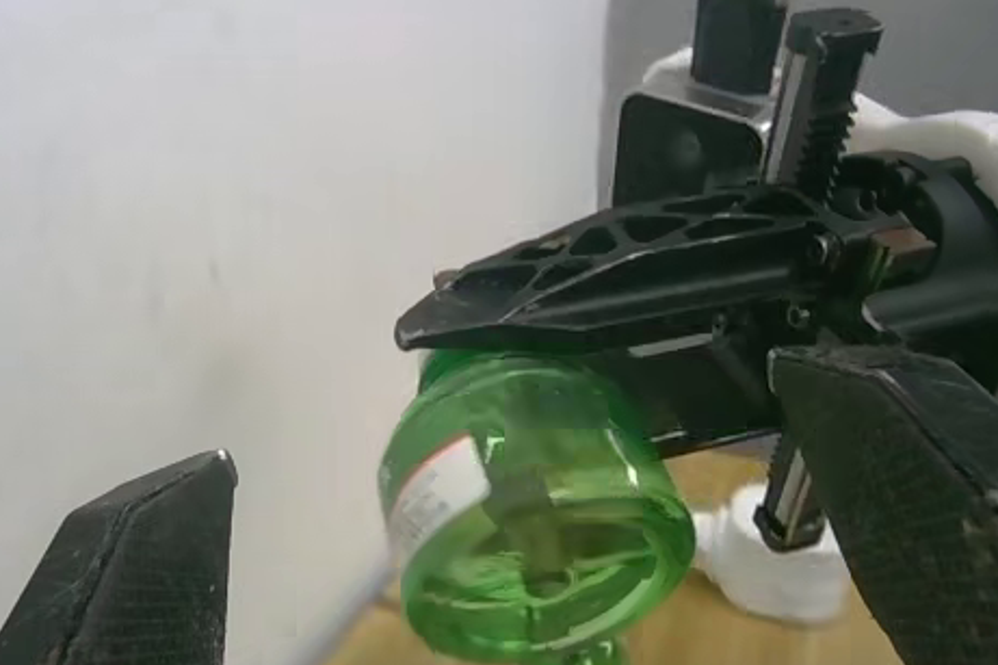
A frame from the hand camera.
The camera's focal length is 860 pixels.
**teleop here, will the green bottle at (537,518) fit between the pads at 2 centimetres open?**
No

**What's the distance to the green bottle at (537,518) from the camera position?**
11.7 centimetres or so.

